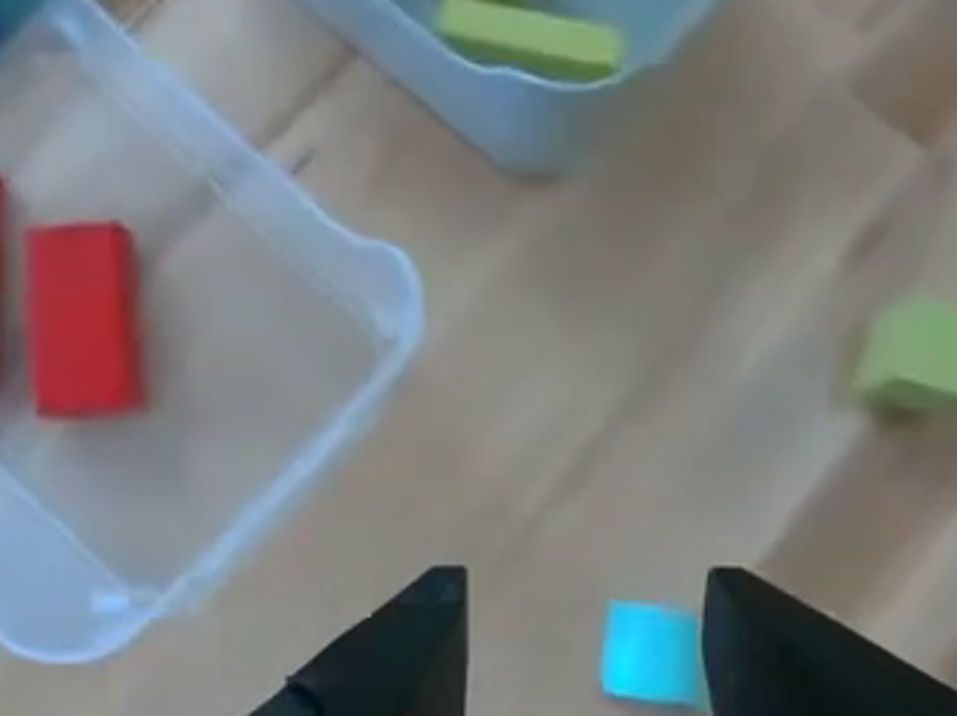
How far forward of the tool tip is the small teal block at pixel [653, 656], along the tool axis?
a. 165 millimeters
b. 77 millimeters
c. 761 millimeters
d. 355 millimeters
a
What left-right and up-down translation of the end effector aligns it with the small teal block at pixel [653, 656], leaving depth alone?
a. right: 33 millimeters, down: 109 millimeters
b. left: 33 millimeters, down: 109 millimeters
c. right: 33 millimeters, up: 109 millimeters
d. left: 33 millimeters, up: 109 millimeters
a
